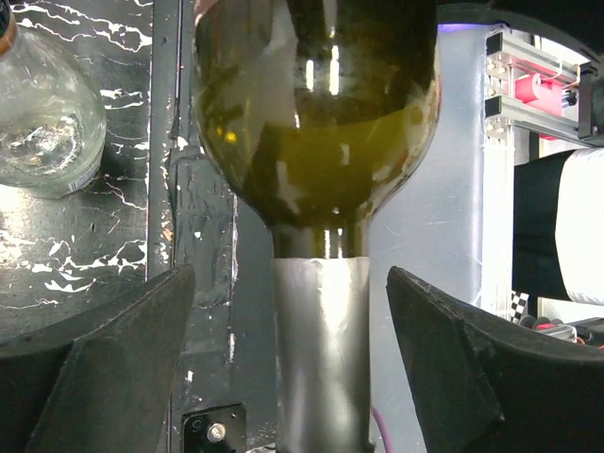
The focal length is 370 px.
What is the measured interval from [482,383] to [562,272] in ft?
2.49

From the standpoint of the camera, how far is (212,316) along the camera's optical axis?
0.40 m

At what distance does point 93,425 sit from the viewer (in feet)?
0.25

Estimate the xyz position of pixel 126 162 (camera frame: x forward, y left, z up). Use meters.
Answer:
(0.357, 0.163, 0.065)

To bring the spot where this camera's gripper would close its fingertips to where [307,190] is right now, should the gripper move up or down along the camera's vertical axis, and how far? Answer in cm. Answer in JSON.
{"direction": "up", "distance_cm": 2.8}

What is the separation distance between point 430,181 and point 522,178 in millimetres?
328

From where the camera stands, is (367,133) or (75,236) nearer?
(367,133)

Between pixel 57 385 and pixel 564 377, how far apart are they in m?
0.08

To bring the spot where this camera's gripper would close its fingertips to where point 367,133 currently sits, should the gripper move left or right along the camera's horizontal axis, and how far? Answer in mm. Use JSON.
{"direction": "right", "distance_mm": 20}

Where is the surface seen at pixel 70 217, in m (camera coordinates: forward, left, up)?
(0.334, 0.205, 0.011)

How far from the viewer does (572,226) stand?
2.175 feet

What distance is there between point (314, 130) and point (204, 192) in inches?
12.67

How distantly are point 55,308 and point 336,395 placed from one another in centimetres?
32.5

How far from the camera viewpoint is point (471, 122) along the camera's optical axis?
0.61 m

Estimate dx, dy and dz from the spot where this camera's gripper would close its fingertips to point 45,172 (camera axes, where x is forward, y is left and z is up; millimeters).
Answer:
(63, 143, 51)

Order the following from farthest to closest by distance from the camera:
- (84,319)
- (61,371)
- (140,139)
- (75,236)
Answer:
1. (140,139)
2. (75,236)
3. (84,319)
4. (61,371)

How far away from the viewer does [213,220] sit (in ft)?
1.31

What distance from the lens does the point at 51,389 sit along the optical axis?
6.2cm

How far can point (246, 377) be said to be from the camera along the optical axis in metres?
0.42

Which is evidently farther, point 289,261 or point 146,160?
point 146,160

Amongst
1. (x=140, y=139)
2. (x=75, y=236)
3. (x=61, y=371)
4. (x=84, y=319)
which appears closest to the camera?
(x=61, y=371)

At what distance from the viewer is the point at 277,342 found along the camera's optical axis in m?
0.11

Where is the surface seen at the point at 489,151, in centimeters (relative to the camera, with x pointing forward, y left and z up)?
(63.0, -33.3, 13.4)

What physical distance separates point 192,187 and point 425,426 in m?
0.33

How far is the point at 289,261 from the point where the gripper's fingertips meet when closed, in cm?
4.8

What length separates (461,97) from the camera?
59.7cm

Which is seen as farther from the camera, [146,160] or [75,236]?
[146,160]
